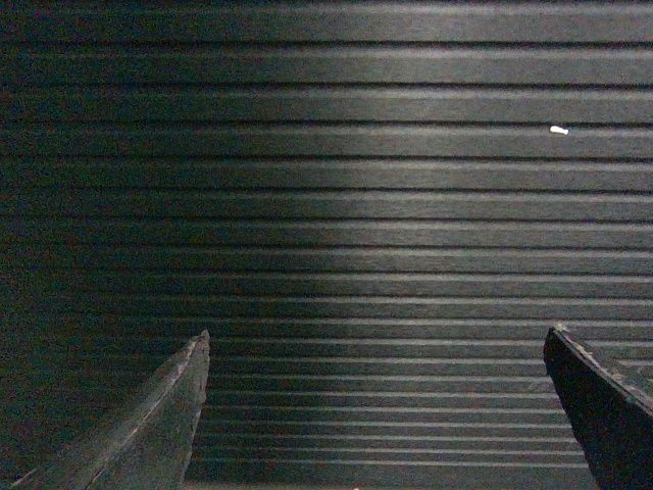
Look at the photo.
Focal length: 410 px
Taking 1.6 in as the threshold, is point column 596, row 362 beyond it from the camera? Yep
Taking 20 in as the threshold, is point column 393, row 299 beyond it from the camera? Nope
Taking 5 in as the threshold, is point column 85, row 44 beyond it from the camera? Yep
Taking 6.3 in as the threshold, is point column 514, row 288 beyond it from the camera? Yep
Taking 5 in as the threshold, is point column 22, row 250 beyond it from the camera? Yep
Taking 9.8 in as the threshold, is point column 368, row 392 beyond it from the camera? Yep
